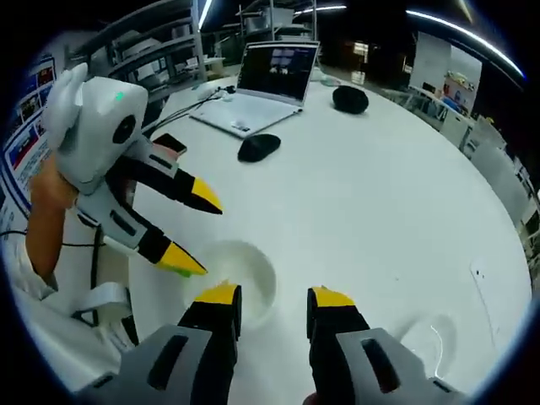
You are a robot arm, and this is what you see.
The surface at (264,197) or the surface at (404,289), which one's closer? Reply in plain English.
=> In the comparison between the surface at (404,289) and the surface at (264,197), the closer to the camera is the surface at (404,289).
From this vantage point, how far off is the surface at (146,76)? (in centimetres) A rough figure will do. Reply in plain English.
=> From the lens, the surface at (146,76) is about 184 cm away.
How far off is the surface at (164,173) from whoever took this picture? (in centimetres) A rough figure will do. Reply in plain English.
=> From the viewpoint of this photo, the surface at (164,173) is 14 cm away.
Which would the camera see as farther away: the surface at (294,74) or the surface at (132,283)? Reply in plain English.
=> Of the surface at (294,74) and the surface at (132,283), the one sitting further away is the surface at (294,74).
